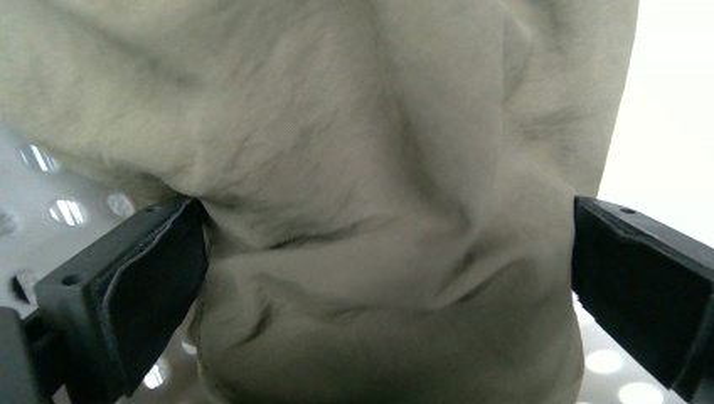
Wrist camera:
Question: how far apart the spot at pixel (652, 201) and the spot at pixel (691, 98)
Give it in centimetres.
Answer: About 3.6 cm apart.

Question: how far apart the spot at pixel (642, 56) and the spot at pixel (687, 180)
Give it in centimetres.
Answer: About 4.5 cm apart.

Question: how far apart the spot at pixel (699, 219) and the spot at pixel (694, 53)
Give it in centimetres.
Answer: About 5.6 cm apart.

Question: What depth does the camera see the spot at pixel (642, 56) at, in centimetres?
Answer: Somewhere near 12.1 cm.

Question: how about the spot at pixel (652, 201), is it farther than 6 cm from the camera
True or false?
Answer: true

